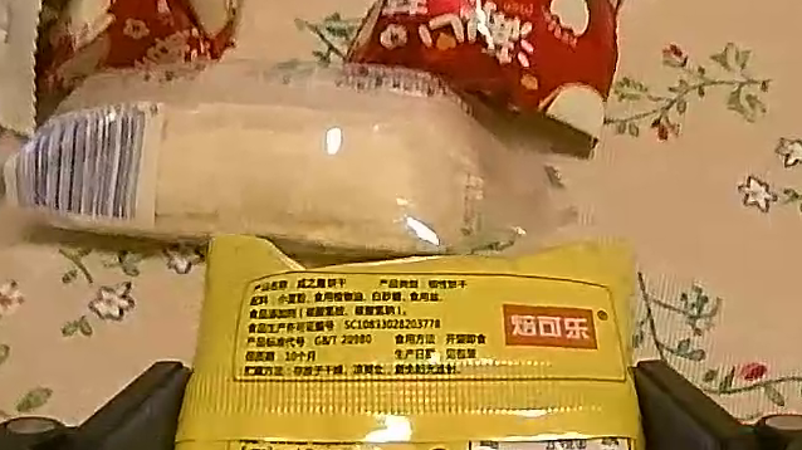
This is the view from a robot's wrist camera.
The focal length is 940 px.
Input: The barcode label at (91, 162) vs the yellow snack packet at (433, 406): which is smaller in real life?
a: the barcode label b: the yellow snack packet
Output: a: the barcode label
Input: With the yellow snack packet at (433, 406) as reference, select right or left: where is the barcode label in the image?
a: left b: right
Output: a: left
Input: Which direction, right or left, gets the barcode label over to the red foil packet at (517, 27)?
a: right b: left
Output: a: right
Input: Relative to the yellow snack packet at (433, 406), is the barcode label up or down in the image?
a: down b: up
Output: b: up
Input: If a person carried the red foil packet at (517, 27) to the yellow snack packet at (433, 406), would they be moving it farther from the camera or closer to the camera?
a: farther b: closer
Output: b: closer
Input: To place the barcode label at the red foil packet at (517, 27), would a person move it down or up in the picture?
a: down b: up
Output: b: up
